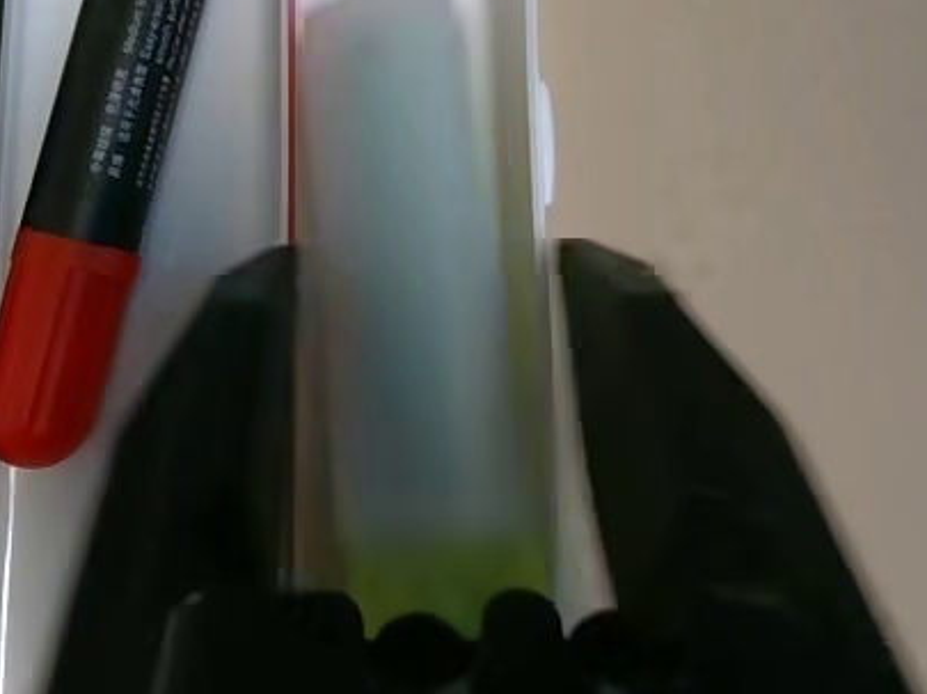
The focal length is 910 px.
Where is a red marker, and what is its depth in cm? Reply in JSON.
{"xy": [74, 259], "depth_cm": 12.8}
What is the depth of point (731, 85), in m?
0.148
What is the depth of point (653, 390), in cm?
8.7
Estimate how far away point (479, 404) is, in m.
0.134
